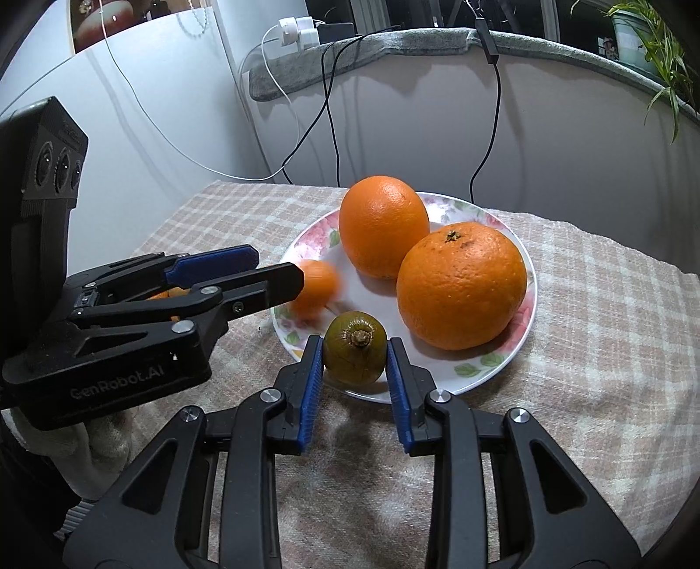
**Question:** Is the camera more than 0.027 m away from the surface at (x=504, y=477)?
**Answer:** Yes.

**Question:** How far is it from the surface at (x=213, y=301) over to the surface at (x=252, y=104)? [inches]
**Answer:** 22.2 in.

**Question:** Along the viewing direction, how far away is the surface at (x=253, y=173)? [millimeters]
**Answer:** 575 mm.

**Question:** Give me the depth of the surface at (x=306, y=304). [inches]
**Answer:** 6.2 in.

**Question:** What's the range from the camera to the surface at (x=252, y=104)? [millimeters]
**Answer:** 471 mm.

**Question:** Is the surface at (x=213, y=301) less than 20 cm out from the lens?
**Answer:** Yes.

